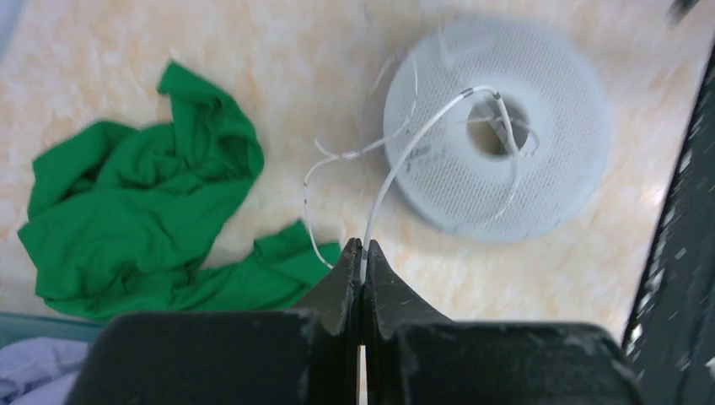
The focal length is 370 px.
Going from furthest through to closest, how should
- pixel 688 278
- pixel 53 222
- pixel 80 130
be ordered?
pixel 688 278
pixel 80 130
pixel 53 222

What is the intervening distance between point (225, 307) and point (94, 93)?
261mm

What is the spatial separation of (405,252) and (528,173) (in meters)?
0.139

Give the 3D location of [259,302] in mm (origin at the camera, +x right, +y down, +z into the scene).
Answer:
(-99, 95, 347)

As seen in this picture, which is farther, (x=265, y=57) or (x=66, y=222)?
(x=265, y=57)

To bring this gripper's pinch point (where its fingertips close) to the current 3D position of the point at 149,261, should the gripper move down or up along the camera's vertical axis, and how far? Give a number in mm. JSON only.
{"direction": "down", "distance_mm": 32}

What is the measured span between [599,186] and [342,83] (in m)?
0.292

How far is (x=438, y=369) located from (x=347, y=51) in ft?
1.287

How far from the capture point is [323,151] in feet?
1.235

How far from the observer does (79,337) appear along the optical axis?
0.281 meters

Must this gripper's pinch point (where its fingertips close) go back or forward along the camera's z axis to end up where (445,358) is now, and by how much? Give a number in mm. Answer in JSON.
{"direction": "back", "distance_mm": 118}

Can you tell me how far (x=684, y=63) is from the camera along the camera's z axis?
15.35 inches

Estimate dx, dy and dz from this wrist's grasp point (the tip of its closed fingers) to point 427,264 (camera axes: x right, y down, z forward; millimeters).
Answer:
(65, 44, 225)

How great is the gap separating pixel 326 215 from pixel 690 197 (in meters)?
0.385

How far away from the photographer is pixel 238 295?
342mm

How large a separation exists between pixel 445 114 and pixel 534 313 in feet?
0.743

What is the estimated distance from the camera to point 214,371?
0.101ft

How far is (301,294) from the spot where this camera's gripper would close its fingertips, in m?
0.209

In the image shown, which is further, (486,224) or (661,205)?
(661,205)

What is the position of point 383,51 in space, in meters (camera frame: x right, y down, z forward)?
(0.021, -0.159, 0.383)

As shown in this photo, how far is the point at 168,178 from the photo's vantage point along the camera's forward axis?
0.346 m

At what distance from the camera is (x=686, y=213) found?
1.248ft

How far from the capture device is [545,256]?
37.7 cm

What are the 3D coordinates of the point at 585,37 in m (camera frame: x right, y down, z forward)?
(0.240, -0.178, 0.388)

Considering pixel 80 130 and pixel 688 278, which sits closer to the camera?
pixel 80 130

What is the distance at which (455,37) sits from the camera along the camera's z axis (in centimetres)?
31.7

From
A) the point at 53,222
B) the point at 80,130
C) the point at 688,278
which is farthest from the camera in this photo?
the point at 688,278
